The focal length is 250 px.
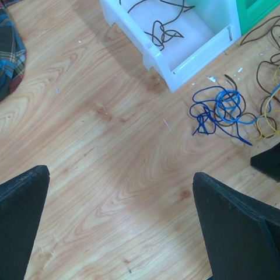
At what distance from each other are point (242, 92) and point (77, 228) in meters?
0.316

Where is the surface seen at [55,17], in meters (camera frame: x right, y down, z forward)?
(-0.133, -0.192, 0.385)

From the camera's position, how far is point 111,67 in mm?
381

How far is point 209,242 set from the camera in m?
0.121

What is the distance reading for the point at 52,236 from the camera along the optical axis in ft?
1.216

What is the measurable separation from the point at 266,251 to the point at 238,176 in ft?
1.029

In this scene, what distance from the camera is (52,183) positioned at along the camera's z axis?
0.374 metres

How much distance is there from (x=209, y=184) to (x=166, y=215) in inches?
10.31

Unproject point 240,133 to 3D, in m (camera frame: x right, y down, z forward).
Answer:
(0.143, -0.010, 0.374)

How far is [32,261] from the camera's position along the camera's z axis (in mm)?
369

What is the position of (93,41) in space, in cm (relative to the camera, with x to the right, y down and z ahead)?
(-7.2, -15.2, 38.3)

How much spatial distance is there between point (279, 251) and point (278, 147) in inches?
9.30

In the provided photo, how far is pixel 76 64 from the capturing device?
1.251 ft

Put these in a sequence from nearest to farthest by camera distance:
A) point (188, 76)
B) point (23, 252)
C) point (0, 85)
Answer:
point (23, 252) → point (188, 76) → point (0, 85)

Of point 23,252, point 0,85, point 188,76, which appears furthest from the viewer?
point 0,85

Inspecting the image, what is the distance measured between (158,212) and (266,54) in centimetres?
27.8

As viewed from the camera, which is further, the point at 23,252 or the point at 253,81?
the point at 253,81

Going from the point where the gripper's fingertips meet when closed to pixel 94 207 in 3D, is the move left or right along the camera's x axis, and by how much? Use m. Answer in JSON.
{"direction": "left", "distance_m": 0.057}

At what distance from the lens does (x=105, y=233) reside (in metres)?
0.370

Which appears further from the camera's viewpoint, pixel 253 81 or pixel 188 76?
pixel 253 81

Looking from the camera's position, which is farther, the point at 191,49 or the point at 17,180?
the point at 191,49

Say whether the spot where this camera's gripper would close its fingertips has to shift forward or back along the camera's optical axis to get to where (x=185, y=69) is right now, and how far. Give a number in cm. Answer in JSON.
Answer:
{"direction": "forward", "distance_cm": 18.8}

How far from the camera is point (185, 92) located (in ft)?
1.239

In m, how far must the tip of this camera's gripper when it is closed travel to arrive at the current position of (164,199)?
0.237

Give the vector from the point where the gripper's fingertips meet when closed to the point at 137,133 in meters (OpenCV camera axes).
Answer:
(0.007, -0.030, 0.227)

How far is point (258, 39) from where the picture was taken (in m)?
0.379

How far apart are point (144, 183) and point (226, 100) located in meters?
0.168
